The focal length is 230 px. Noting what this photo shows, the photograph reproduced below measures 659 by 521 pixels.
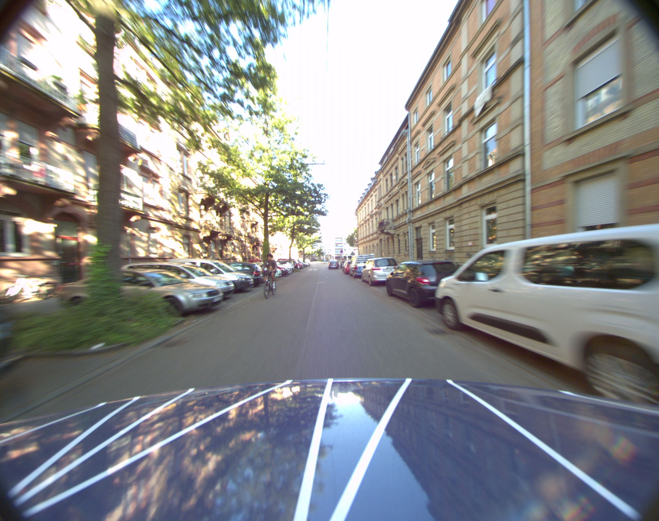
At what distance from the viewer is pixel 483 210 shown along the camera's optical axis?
11.5m

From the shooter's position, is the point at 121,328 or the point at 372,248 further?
the point at 372,248

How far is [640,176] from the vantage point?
5.80 metres

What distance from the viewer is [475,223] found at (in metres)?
11.9

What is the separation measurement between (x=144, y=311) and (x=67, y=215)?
1018 centimetres

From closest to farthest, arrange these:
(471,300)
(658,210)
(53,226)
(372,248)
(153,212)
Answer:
1. (471,300)
2. (658,210)
3. (53,226)
4. (153,212)
5. (372,248)

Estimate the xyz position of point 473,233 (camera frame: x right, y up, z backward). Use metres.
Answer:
(7.48, 1.54, -12.13)

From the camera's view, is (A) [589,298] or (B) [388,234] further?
(B) [388,234]

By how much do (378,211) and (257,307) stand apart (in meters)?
26.3

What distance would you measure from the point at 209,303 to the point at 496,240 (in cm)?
1270

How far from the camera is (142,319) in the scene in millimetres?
5189

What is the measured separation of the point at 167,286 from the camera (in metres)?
7.06

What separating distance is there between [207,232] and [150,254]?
673 cm

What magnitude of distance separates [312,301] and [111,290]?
6116mm

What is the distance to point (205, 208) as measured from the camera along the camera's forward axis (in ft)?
79.1

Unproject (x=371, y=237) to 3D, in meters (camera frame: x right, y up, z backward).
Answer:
(6.77, 4.11, -38.07)

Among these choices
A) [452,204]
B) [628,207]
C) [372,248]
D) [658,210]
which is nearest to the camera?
[658,210]

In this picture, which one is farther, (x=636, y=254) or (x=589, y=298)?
(x=589, y=298)

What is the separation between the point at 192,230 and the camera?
20.7m

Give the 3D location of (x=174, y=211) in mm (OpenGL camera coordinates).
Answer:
(-12456, 4092, -18404)

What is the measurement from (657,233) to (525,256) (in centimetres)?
571

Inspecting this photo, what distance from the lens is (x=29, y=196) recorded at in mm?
9379

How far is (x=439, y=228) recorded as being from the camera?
15.9 metres
